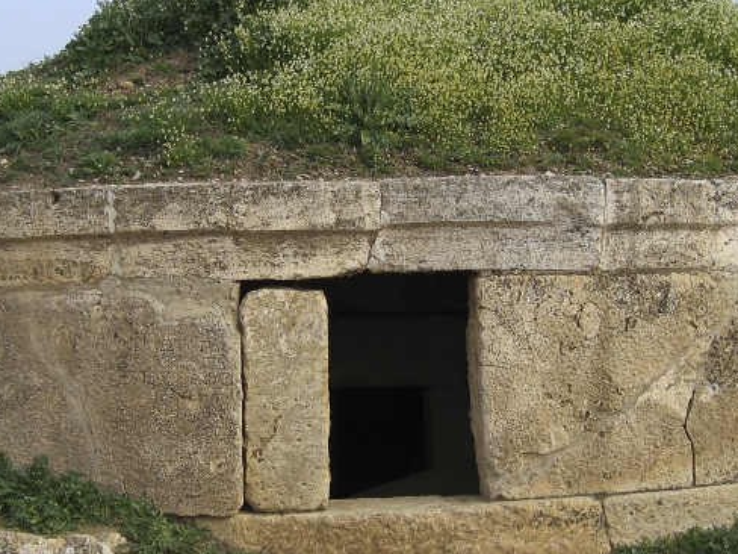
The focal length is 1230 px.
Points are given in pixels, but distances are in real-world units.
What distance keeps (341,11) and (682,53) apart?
2.05 m

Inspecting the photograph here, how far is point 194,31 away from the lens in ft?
25.6

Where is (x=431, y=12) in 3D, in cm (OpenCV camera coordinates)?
(39, -164, 770)

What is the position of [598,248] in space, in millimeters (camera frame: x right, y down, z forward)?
(1089, -132, 5907)

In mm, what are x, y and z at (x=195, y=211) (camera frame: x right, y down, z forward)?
(-797, -302, 5611)

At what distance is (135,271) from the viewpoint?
567cm

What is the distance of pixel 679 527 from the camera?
20.0ft

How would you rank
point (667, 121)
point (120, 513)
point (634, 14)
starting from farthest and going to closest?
point (634, 14) → point (667, 121) → point (120, 513)

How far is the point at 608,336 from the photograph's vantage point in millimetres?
5937

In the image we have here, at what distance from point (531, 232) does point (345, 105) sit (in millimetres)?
1190

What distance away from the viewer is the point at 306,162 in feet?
19.5

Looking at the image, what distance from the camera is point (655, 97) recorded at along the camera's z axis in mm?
6665

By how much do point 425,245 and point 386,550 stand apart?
144cm

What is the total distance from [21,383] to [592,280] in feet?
9.08

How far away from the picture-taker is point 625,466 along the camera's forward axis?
19.7ft

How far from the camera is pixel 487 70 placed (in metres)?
6.69

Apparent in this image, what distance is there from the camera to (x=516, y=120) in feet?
20.6

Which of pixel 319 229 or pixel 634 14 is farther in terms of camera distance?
pixel 634 14

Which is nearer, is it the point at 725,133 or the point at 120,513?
the point at 120,513

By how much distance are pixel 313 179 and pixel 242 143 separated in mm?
477

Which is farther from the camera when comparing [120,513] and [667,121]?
[667,121]

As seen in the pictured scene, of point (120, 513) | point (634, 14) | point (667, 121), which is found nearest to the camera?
point (120, 513)

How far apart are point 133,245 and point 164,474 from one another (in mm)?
1077
